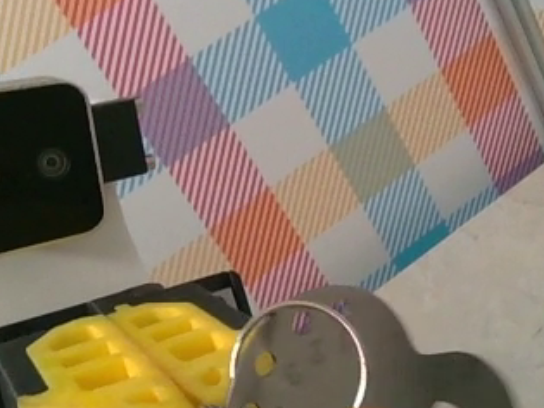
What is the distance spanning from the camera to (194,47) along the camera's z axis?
2.422 feet

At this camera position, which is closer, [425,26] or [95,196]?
[95,196]

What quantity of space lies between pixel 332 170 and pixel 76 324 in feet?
2.23

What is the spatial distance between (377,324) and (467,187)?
0.81m

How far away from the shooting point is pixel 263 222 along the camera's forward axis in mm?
805

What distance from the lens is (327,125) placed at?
807mm

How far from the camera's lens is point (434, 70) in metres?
0.84

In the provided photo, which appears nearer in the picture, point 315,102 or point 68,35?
point 68,35

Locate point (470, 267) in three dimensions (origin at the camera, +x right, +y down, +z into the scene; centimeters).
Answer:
(21.9, 6.9, 74.6)

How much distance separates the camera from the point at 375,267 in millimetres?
869

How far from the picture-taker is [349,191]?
0.83 meters

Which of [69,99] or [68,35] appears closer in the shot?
[69,99]

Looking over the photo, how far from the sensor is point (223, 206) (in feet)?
2.58

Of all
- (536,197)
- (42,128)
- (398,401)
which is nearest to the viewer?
(398,401)

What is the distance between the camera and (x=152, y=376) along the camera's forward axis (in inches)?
4.96

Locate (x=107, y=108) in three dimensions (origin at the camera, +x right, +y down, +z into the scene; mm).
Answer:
(-45, -26, 185)

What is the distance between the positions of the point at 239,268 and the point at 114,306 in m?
0.64

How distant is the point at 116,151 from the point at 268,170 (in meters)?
0.61

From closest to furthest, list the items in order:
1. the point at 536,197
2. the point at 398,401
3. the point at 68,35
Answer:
the point at 398,401 < the point at 68,35 < the point at 536,197

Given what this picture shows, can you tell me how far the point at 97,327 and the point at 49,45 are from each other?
602 millimetres

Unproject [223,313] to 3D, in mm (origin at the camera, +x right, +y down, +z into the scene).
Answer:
(-11, 25, 154)

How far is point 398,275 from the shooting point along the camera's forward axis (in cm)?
80.5

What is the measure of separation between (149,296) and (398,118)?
2.301ft
